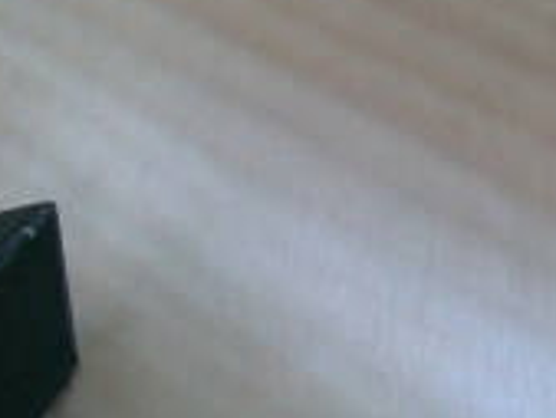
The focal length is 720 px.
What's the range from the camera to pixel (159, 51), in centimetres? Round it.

about 12 cm

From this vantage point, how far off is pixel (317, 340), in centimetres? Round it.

about 10 cm

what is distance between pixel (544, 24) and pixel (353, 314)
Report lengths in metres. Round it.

about 0.06 m

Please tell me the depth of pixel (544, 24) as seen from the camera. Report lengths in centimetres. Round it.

about 11 cm

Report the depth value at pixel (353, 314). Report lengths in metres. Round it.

about 0.10 m

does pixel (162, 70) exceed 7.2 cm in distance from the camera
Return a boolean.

true

